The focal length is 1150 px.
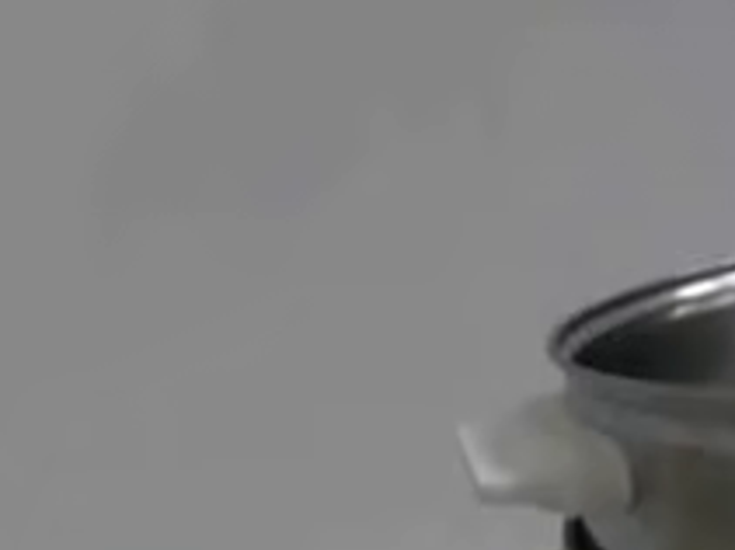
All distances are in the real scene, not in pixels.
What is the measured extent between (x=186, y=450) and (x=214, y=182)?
0.160 metres

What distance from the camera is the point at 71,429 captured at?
2.196ft

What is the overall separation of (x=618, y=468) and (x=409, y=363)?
1.104 ft

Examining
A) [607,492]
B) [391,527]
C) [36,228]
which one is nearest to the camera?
[607,492]

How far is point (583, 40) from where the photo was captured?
70.2 cm

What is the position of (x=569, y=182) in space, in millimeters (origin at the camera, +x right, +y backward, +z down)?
(110, -707, -50)

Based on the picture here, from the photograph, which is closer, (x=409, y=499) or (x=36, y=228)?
(x=36, y=228)

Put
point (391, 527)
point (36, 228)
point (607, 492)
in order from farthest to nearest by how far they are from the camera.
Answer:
point (391, 527)
point (36, 228)
point (607, 492)

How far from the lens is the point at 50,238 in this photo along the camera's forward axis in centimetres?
65.9

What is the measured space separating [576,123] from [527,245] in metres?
0.072

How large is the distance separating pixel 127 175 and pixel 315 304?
0.439 feet

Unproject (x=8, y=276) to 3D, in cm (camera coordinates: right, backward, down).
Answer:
(-21.1, -65.7, -0.1)

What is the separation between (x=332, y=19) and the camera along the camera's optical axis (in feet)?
2.227

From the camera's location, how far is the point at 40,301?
66.1cm

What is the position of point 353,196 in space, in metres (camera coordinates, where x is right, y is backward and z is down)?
(-0.011, -0.688, -0.044)

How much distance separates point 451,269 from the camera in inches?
27.58

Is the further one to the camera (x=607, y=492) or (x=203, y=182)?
(x=203, y=182)

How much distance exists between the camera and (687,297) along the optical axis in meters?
0.506

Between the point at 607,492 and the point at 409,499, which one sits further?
the point at 409,499

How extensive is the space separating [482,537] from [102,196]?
1.012ft

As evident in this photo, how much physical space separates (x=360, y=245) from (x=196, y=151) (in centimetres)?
11.0

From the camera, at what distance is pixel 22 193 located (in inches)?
25.79

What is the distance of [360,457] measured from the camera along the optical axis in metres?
0.700
